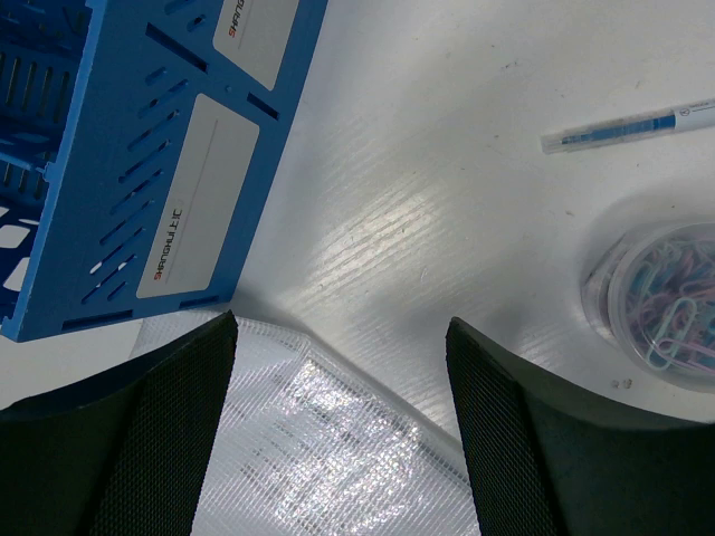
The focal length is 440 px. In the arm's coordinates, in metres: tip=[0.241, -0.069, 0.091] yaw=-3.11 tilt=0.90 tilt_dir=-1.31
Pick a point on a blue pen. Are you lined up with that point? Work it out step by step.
Blue pen: pixel (696, 116)
Going straight down, the gripper lands at: (391, 302)
Offset right in the picture ≈ 0.136 m
Offset up in the picture ≈ 0.086 m
Picture right, in the arm's axes = (cos(yaw), sin(yaw)) = (cos(-3.11), sin(-3.11)) = (-1.000, -0.032)
Picture up, in the arm's axes = (-sin(yaw), cos(yaw)) = (0.032, -1.000)
Move = offset right * picture right + offset up * picture up = 0.136 * (-1.000, -0.032) + 0.086 * (0.032, -1.000) = (-0.133, -0.090) m
Target = tip + move = (0.241, -0.069) + (-0.133, -0.090) = (0.108, -0.159) m
Length of the move = sqrt((-0.133)^2 + (-0.090)^2) = 0.161 m
Lined up (within 0.02 m)? 0.161 >= 0.02, so no
